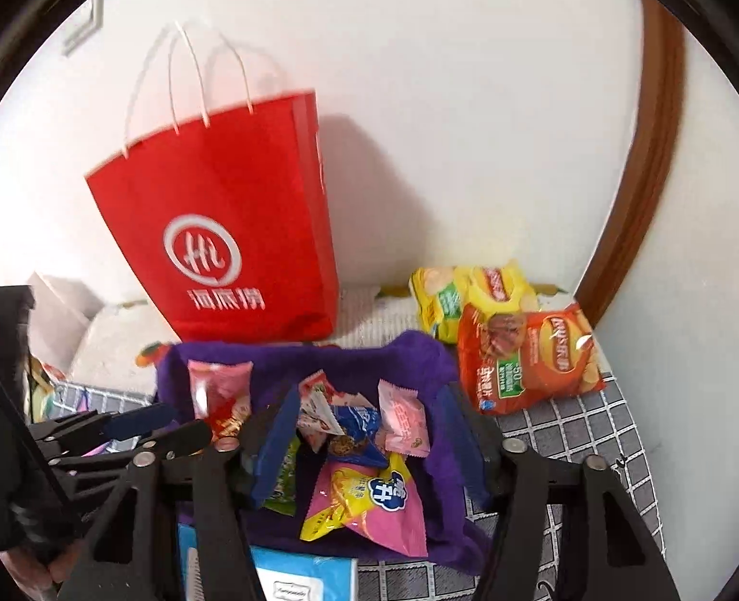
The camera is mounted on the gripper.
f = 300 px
(1) Camera distance of point column 582, row 299, in cm?
Solution: 47.8
(2) Guess how far point column 265, row 544 is from the lens. (in cm)
Solution: 16.6
(3) hey which is further back, point column 332, row 539 or point column 208, row 421
Solution: point column 208, row 421
(4) In this picture, how far from the camera is point column 579, row 230, in cm?
Solution: 39.3
(5) Need depth of point column 379, row 244 from the camera. (in cm)
Solution: 40.1
(6) What's the depth to point column 345, row 70, in cm?
Solution: 24.1
